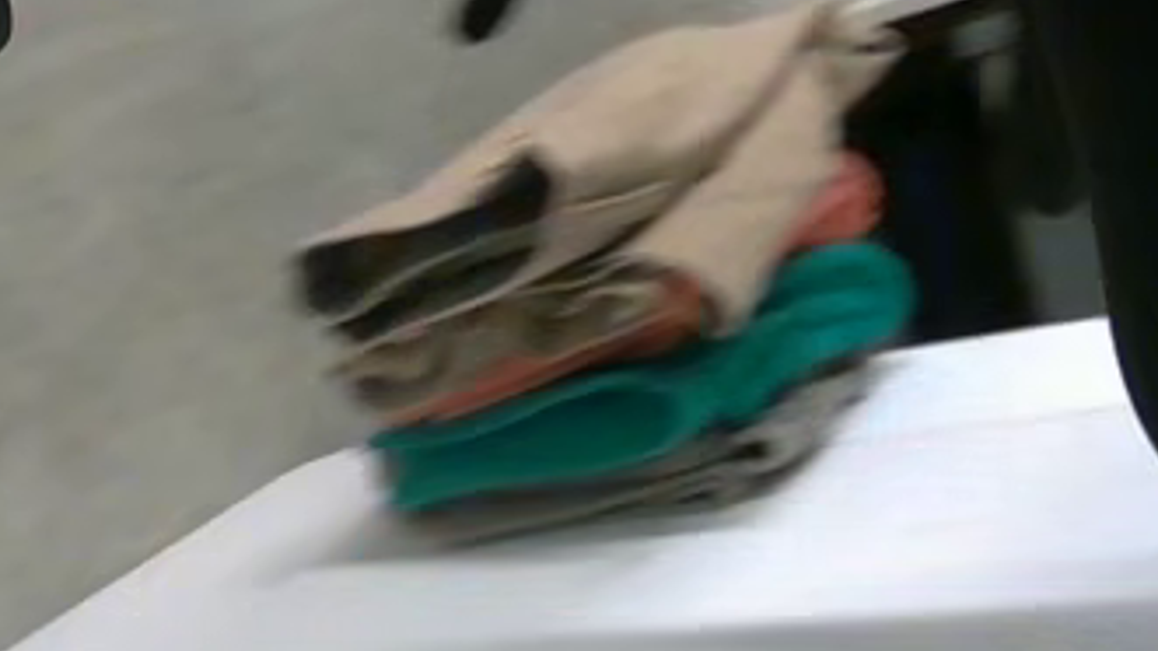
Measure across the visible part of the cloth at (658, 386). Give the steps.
Physical size ~ 26.3 cm
Opposite edges: (392, 500), (908, 281)
Apparent size = sqrt((908 - 392)**2 + (500 - 281)**2) = 561 px
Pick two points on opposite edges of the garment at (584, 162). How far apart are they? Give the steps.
Physical size ~ 26.3 cm
Opposite edges: (318, 313), (848, 14)
Apparent size = sqrt((848 - 318)**2 + (313 - 14)**2) = 609 px
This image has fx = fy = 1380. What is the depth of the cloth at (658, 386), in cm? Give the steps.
Distance from the camera = focal length * physical size / apparent size = 1380 * 26.3 / 561 = 64.7 cm
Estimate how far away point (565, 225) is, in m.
0.504
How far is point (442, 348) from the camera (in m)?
0.590
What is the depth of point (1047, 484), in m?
0.493
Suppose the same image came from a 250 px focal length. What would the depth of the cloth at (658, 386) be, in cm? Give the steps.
Distance from the camera = focal length * physical size / apparent size = 250 * 26.3 / 561 = 11.7 cm
